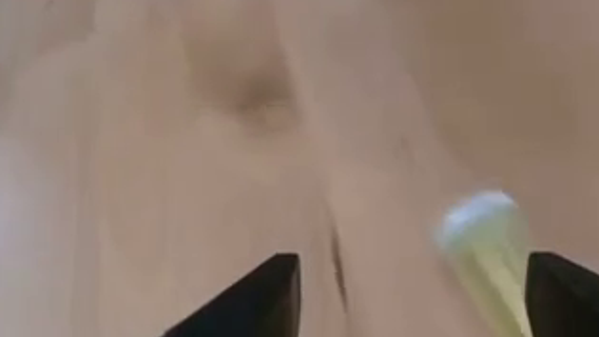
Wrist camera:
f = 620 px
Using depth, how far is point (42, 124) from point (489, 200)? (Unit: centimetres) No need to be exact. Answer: 22
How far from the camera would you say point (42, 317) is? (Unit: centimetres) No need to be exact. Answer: 25
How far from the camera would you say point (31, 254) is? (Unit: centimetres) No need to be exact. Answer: 27
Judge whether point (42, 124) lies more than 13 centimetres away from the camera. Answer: Yes.
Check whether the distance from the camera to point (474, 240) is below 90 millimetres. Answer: No.
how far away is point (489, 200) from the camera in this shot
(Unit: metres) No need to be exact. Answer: 0.21
